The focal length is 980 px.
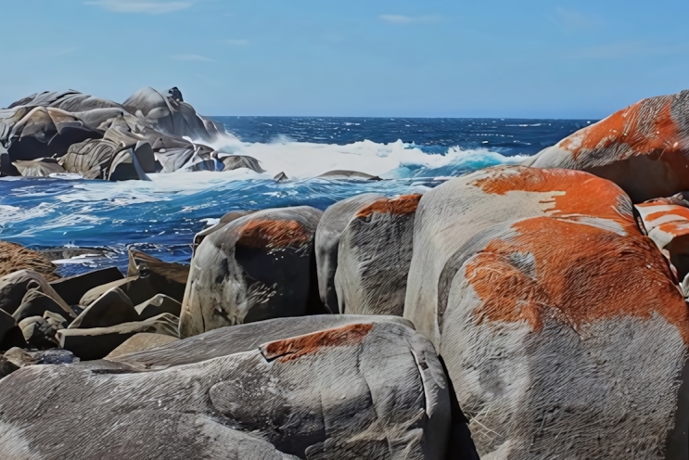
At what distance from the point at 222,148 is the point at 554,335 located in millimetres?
42195

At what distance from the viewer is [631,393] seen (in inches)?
167

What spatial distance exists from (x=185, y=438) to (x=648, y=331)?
6.92ft

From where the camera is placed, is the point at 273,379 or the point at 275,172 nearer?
the point at 273,379

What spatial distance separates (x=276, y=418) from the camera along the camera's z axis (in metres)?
4.47

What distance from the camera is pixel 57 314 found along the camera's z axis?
36.5ft

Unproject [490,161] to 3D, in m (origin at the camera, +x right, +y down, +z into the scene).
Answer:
(5.87, -2.75, 39.13)

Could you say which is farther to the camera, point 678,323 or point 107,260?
point 107,260

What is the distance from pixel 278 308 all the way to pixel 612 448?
13.7ft

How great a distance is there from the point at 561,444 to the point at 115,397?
2.04 meters

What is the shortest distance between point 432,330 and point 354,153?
1465 inches

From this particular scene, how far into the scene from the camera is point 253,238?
26.9 ft

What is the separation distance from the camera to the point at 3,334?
10.4 meters

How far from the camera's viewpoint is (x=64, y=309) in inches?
445

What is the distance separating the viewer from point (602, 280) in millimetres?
4532

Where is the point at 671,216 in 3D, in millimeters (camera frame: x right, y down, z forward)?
(2467, -102, 7311)

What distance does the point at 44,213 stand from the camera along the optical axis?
917 inches

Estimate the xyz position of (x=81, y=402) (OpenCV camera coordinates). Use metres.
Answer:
(-1.22, 0.80, 4.59)

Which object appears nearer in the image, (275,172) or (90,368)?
(90,368)

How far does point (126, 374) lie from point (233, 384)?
0.57m

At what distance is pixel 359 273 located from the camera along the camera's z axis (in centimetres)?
684

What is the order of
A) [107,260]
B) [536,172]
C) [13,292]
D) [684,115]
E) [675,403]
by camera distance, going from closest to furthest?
[675,403], [536,172], [684,115], [13,292], [107,260]

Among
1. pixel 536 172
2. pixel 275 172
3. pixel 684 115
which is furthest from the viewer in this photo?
pixel 275 172
